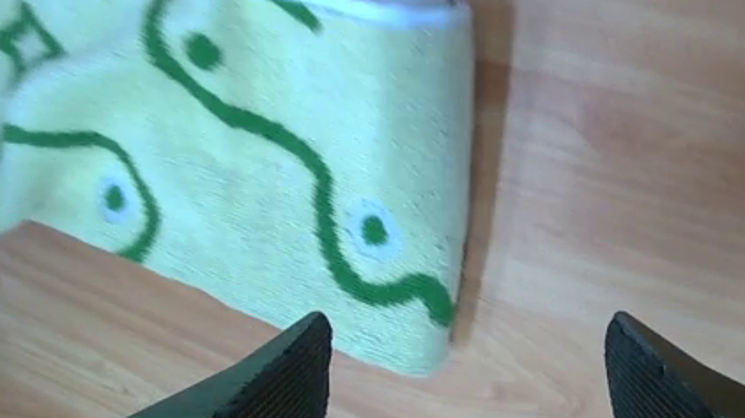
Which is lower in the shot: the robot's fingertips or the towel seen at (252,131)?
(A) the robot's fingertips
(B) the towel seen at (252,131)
(A)
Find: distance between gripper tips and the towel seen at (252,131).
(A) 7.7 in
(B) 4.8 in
(B)
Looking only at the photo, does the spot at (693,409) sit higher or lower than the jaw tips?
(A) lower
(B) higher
(A)
